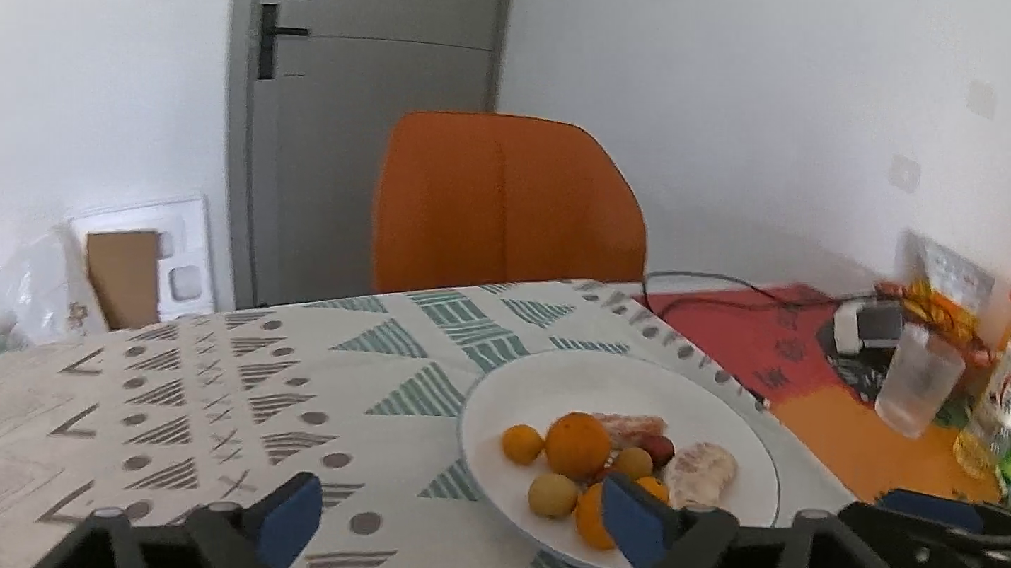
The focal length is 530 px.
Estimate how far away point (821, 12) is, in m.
0.62
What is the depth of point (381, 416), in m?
0.36
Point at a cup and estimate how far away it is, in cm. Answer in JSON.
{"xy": [915, 376], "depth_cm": 39.4}
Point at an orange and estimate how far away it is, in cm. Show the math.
Location: (576, 443)
Endpoints: (547, 434), (608, 457)
Span in pixels = √((608 − 547)² + (457 − 434)²) = 65 px
True span ≈ 4.0 cm
Distance = focal length × true span ÷ span in pixels = 530 × 4.0 ÷ 65 = 32.6 cm
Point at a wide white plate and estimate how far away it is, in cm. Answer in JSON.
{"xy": [533, 389], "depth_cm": 36.4}
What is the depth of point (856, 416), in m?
0.44
